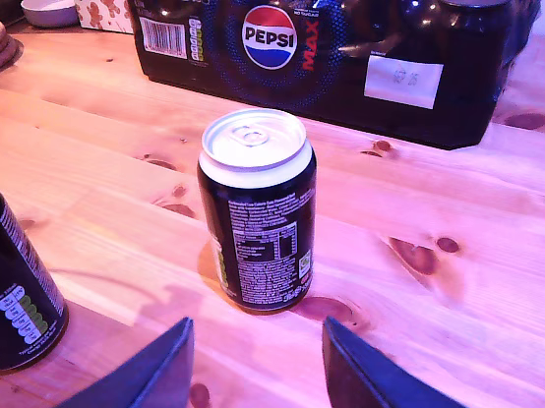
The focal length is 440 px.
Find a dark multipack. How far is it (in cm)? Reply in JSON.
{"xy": [341, 58], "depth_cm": 39.5}
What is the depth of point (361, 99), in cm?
40.7
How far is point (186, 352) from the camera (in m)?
0.12
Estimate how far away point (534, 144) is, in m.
0.39
